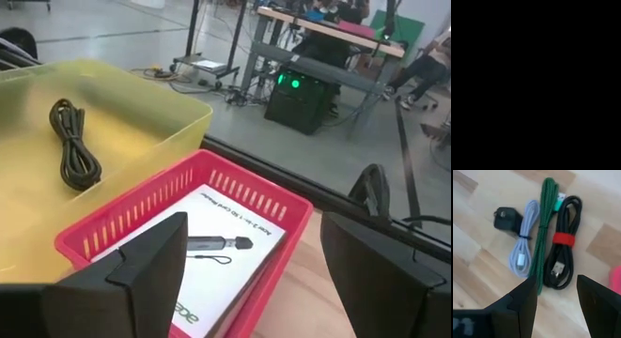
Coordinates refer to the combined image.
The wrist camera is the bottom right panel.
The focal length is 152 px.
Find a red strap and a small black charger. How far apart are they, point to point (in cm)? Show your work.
Red strap: pixel (561, 239), depth ≈ 19.3 cm
Small black charger: pixel (506, 218), depth ≈ 20.6 cm
Difference across the image ≈ 8.0 cm
Depth difference = 20.6 - 19.3 = 1.3 cm
Distance = √(difference across the image² + depth difference²) = √(8.0² + 1.3²) = 8.1 cm
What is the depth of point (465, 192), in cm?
28.2
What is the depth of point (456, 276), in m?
0.264
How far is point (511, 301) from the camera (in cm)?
6.6
